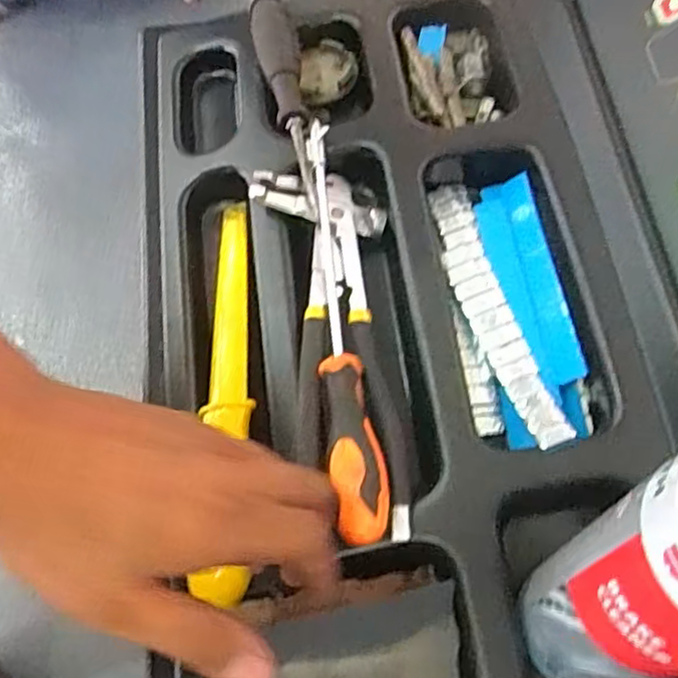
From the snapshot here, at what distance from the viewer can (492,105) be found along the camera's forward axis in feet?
1.51

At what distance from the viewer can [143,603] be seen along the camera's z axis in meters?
0.23

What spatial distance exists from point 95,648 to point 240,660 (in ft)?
3.25

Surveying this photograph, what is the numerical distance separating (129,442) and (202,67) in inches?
14.34

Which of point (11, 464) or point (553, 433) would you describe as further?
point (553, 433)

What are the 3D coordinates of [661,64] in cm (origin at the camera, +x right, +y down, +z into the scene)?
(19.3, -16.4, 39.9)

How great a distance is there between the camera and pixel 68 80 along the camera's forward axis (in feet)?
5.02

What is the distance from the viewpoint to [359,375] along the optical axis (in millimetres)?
355

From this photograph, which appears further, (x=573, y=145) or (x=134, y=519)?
(x=573, y=145)

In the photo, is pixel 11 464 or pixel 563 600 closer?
pixel 11 464

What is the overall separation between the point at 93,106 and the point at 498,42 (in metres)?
1.30

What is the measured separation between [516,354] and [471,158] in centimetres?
13.4

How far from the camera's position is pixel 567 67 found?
425 mm

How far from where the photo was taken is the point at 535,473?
1.119ft

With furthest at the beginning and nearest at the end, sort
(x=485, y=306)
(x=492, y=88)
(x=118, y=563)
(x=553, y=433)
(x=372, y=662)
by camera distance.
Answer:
(x=492, y=88), (x=485, y=306), (x=553, y=433), (x=372, y=662), (x=118, y=563)

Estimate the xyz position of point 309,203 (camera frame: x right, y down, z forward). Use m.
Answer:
(-0.018, -0.084, 0.414)

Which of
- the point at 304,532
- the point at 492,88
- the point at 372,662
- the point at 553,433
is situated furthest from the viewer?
the point at 492,88

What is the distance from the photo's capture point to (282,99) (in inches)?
17.42

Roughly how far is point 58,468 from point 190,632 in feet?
0.24

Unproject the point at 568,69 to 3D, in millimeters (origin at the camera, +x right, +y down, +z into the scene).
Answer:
(146, -172, 425)

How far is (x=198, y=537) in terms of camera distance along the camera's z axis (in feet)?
0.77

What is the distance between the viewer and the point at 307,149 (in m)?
0.43

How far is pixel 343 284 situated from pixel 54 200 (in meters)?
1.36
